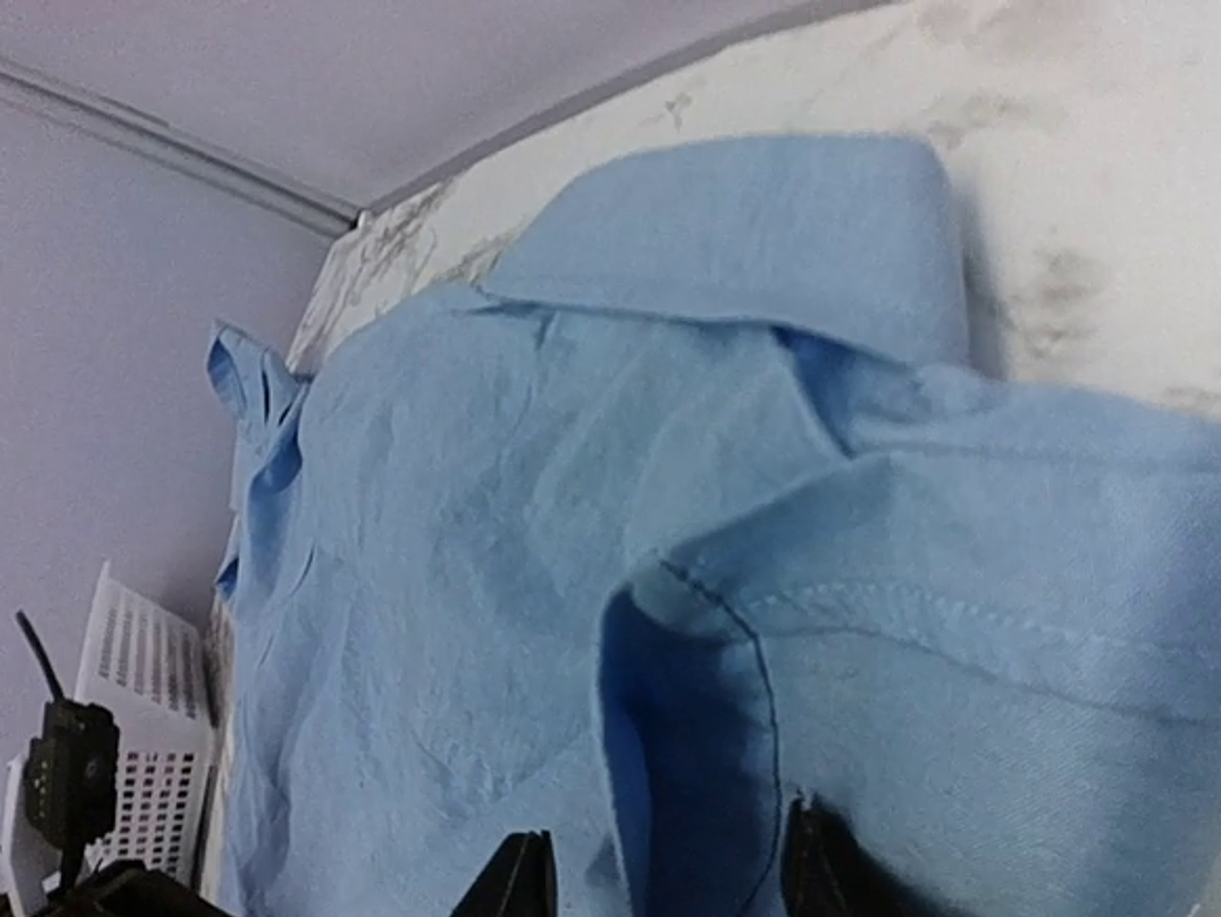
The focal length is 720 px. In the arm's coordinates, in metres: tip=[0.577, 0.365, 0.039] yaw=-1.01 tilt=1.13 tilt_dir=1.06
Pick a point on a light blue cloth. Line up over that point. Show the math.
Light blue cloth: pixel (716, 357)
Going straight down, the gripper lands at: (720, 860)
Gap right in the image: about 0.014 m
Gap up in the image: about 0.079 m
Image right, in the arm's axes = (cos(yaw), sin(yaw)) = (cos(-1.01), sin(-1.01)) = (0.532, -0.847)
Image up, in the arm's axes = (-sin(yaw), cos(yaw)) = (0.847, 0.532)
Move = gap right * image right + gap up * image up = 0.014 * (0.532, -0.847) + 0.079 * (0.847, 0.532) = (0.074, 0.030) m
Goal = tip + move = (0.577, 0.365) + (0.074, 0.030) = (0.651, 0.395) m
Distance to move = sqrt(0.074^2 + 0.030^2) = 0.080 m
Lined up already (within 0.02 m)? 0.080 >= 0.02, so no
